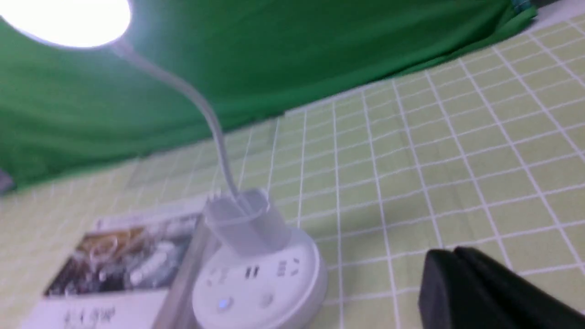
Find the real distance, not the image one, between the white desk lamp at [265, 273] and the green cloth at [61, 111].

0.541 m.

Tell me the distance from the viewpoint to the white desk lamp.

0.396 m.

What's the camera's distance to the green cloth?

0.722 m.

